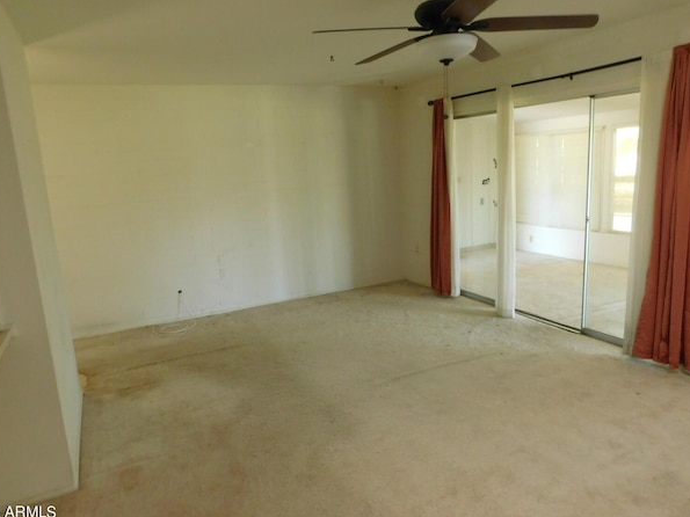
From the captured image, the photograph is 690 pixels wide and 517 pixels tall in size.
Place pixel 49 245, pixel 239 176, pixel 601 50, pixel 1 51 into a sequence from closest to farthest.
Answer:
pixel 1 51 → pixel 49 245 → pixel 601 50 → pixel 239 176

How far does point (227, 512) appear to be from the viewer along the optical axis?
2.17 m

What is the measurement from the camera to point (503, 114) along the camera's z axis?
439 centimetres

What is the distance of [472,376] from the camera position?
3442mm

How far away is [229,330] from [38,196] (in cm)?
231

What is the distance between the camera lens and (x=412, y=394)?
126 inches

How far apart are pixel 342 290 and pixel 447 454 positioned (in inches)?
139

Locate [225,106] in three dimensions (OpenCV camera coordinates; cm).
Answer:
(-127, -161, 501)

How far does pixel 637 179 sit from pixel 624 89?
0.70 metres

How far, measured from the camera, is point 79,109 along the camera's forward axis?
14.5 feet

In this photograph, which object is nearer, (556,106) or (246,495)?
(246,495)

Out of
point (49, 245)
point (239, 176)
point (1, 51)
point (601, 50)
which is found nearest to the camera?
point (1, 51)

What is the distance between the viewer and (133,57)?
358cm

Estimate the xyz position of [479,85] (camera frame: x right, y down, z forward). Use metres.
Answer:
(1.31, -1.70, 4.69)

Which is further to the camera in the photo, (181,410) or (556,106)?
(556,106)

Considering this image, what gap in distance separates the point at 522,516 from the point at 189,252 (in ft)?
13.3

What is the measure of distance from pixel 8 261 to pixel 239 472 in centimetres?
151

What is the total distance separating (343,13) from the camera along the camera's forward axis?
9.22 feet

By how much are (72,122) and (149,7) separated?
239cm

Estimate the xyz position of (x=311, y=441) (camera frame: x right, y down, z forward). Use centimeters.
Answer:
(-19, 104, 271)

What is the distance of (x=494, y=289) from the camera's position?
213 inches

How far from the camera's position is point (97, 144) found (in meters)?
4.54

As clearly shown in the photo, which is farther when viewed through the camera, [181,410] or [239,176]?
[239,176]
